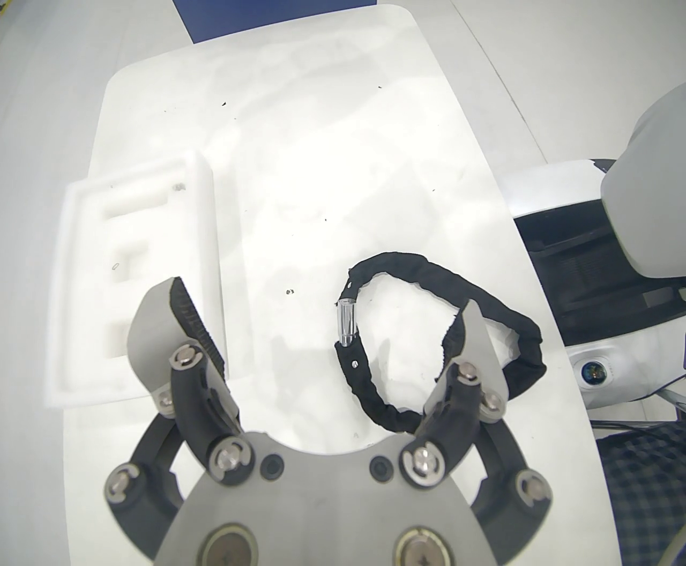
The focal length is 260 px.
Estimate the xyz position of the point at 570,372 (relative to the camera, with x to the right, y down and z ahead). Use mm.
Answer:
(260, 93, 260)

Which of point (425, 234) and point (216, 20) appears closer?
point (425, 234)

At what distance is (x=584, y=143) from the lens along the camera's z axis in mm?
1044

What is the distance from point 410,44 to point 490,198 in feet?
1.035

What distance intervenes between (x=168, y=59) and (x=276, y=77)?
23.7 cm

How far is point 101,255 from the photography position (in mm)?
307

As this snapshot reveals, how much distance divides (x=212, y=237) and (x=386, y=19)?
0.503 metres

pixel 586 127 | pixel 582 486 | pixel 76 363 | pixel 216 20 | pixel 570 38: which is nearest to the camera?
pixel 582 486

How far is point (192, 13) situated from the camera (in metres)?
0.458

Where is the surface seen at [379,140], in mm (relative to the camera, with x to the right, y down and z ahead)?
(71, -207, 359)

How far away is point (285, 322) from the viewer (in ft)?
0.968

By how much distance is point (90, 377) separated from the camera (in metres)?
0.263

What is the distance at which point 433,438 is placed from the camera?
66mm

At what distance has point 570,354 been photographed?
49.7 cm

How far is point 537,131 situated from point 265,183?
136.1cm

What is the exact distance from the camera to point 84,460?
26.5cm

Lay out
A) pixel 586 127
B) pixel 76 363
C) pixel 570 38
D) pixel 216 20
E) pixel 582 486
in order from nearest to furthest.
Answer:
1. pixel 582 486
2. pixel 76 363
3. pixel 216 20
4. pixel 586 127
5. pixel 570 38

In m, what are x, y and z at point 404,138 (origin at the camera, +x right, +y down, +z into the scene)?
(0.107, -0.210, 0.358)

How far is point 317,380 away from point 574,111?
5.566 ft

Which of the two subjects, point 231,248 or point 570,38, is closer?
point 231,248

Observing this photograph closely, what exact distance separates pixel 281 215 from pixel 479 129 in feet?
3.962

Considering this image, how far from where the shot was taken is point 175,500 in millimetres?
67

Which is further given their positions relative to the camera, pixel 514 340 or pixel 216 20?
pixel 216 20
